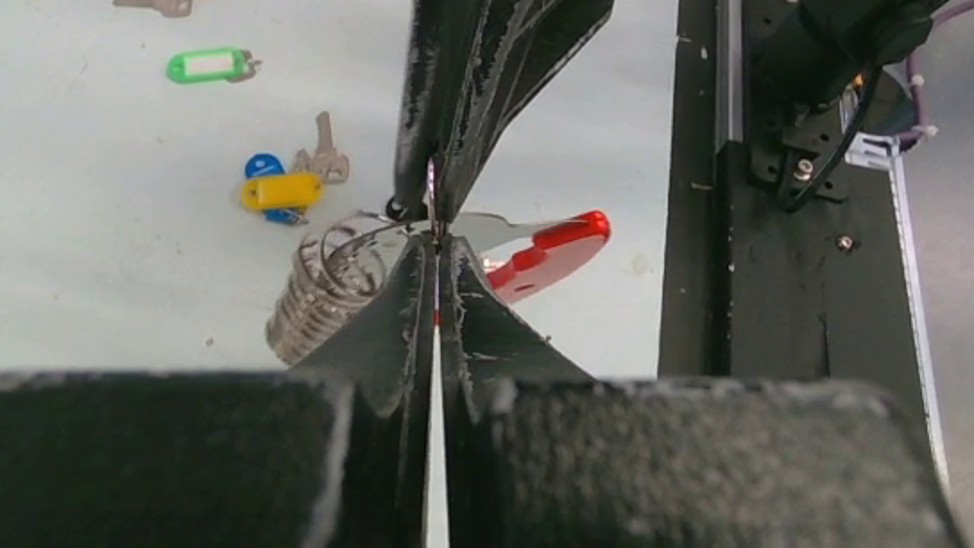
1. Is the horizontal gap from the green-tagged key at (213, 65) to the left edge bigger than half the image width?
no
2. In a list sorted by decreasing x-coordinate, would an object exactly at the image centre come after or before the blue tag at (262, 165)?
before
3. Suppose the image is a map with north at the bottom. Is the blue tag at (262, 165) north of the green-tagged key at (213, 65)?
yes
